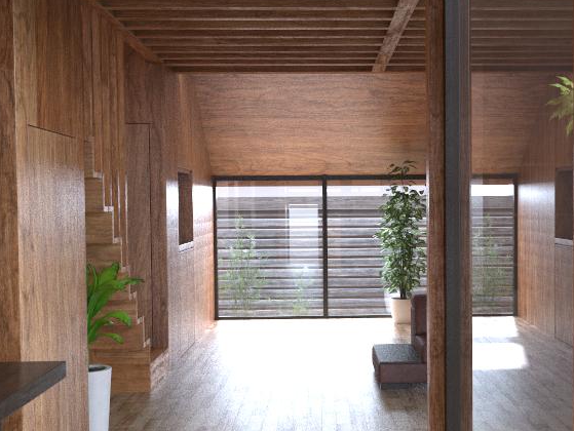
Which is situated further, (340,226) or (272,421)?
(340,226)

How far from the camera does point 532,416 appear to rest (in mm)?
2151

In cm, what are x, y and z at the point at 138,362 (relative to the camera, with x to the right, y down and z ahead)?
(-99, 98, 612)

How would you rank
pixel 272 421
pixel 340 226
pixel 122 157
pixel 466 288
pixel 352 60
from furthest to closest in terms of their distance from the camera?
1. pixel 340 226
2. pixel 352 60
3. pixel 122 157
4. pixel 272 421
5. pixel 466 288

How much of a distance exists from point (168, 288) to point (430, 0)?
3974 millimetres

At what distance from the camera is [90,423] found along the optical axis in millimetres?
4806

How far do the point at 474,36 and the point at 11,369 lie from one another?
184cm

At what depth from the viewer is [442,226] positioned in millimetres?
3501

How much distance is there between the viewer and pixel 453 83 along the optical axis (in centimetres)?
341

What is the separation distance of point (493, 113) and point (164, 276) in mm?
4578

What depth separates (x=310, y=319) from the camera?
9.78 meters

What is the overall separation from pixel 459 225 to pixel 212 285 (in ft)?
21.6

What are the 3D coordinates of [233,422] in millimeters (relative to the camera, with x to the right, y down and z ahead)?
(-303, 1180, 5199)

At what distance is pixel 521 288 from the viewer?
2.27m

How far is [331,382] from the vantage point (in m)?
6.30

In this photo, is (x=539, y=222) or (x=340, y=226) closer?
(x=539, y=222)

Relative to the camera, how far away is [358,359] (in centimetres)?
720

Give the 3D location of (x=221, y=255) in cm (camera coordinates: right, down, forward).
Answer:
(-70, 43, 991)

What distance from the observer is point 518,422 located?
231cm

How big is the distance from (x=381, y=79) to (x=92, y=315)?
4364mm

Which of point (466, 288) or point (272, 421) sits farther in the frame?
point (272, 421)

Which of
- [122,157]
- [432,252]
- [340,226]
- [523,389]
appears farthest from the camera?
[340,226]

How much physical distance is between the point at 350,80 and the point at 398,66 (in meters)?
1.23
